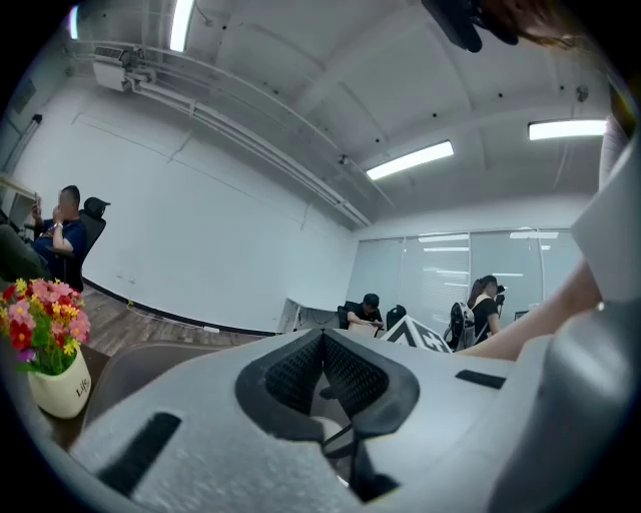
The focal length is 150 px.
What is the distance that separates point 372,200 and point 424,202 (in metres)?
1.189

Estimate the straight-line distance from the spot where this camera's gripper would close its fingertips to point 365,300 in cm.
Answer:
194.9

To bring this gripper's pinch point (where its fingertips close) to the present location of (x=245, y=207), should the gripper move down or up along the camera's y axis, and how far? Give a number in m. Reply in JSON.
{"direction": "up", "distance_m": 0.811}

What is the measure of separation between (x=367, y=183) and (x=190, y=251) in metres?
3.572

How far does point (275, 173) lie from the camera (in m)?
2.499

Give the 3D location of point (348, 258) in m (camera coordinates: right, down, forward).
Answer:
(0.664, 0.053, 3.451)

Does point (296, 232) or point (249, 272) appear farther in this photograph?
point (296, 232)

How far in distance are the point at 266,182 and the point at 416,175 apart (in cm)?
290.5

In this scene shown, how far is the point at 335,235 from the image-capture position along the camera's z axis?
3.287 meters

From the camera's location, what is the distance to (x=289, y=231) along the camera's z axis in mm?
2659

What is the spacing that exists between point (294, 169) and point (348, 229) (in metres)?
1.891

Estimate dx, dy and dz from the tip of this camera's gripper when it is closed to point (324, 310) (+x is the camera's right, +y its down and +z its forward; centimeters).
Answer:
(7.0, 86.4, 234.0)

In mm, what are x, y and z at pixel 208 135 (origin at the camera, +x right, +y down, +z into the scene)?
(-1793, -1951, 1723)

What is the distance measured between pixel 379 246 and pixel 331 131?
2450 mm

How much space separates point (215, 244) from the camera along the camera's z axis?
1925 millimetres

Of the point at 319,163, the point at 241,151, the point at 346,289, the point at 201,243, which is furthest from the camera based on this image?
the point at 346,289

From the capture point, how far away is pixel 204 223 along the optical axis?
71.78 inches

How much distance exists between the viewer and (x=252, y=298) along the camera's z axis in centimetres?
225.7

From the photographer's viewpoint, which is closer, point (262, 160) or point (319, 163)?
point (262, 160)

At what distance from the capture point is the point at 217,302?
193.3cm

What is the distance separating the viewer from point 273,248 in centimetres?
247.5

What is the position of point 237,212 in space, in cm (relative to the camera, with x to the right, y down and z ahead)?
(-125.4, -66.1, 211.4)

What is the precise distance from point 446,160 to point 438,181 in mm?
442

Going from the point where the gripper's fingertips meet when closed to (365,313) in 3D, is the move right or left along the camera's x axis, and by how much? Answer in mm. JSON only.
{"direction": "right", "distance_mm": 610}

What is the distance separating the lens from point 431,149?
129.1 cm

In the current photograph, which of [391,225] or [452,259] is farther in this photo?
[391,225]

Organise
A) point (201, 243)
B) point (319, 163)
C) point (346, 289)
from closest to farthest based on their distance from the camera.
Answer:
point (201, 243)
point (319, 163)
point (346, 289)
